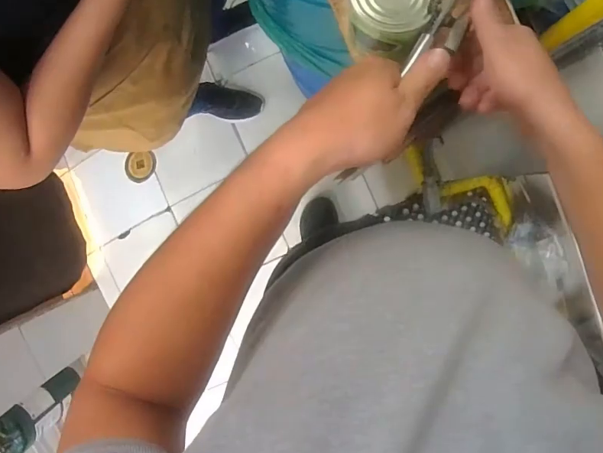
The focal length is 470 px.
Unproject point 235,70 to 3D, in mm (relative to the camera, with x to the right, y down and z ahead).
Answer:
(-222, -503, 1453)

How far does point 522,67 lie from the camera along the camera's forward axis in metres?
0.344

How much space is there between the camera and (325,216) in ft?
4.792

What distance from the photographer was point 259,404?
23.6 centimetres

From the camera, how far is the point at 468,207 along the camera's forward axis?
4.659 ft

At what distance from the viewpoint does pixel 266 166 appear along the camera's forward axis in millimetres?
328

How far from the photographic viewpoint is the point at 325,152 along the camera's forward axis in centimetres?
33.0

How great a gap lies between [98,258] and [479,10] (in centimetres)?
143.8

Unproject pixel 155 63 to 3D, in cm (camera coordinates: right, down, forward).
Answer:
(-21.4, -23.7, 62.8)

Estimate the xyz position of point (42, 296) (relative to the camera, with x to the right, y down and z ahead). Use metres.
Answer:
(-0.827, 0.186, 1.311)

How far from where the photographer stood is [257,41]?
4.719 ft

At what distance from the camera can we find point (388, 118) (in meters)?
0.337

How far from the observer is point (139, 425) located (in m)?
0.275
